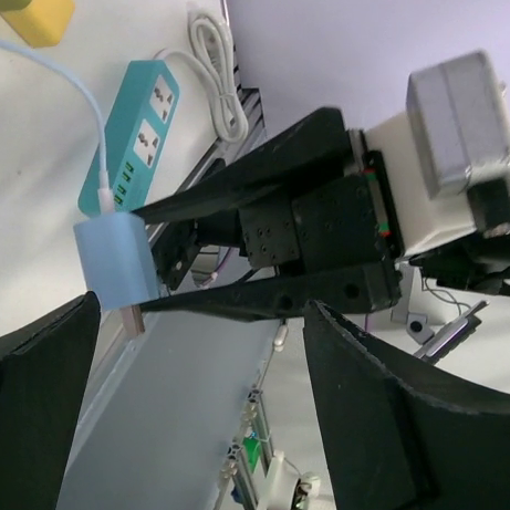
- Give me the depth of the teal power strip at (138, 122). (Unit: centimeters)
- 37.8cm or so.
- the light-blue plug at (112, 240) how wide
(Unit: centimeters)
- 3.3cm wide.
- depth of the light-blue plug at (112, 240)
(Unit: centimeters)
- Close to 19.1cm.
